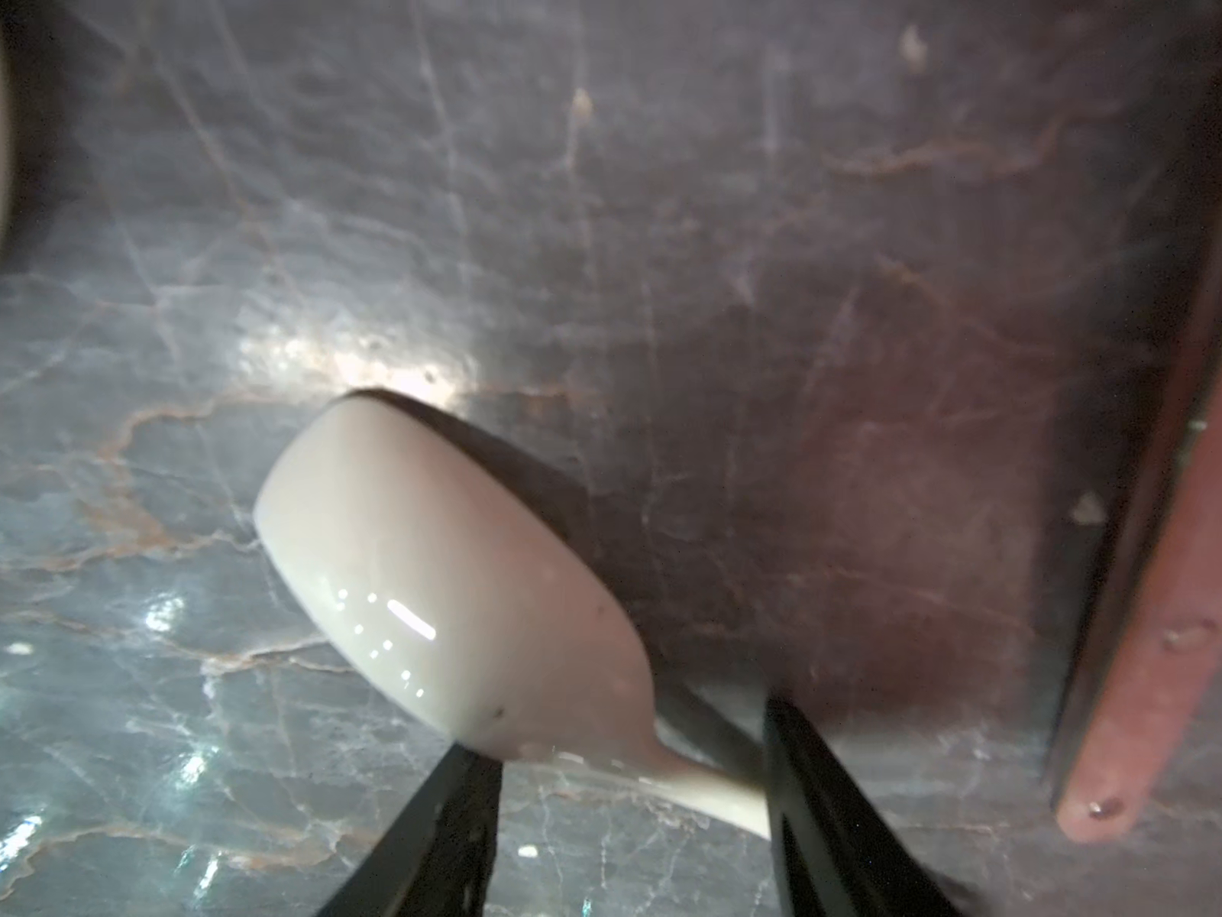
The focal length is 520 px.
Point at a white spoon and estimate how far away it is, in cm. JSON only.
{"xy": [448, 594], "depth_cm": 6.6}
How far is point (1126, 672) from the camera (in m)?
0.08
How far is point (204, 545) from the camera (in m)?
0.08
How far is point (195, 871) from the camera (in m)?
0.12
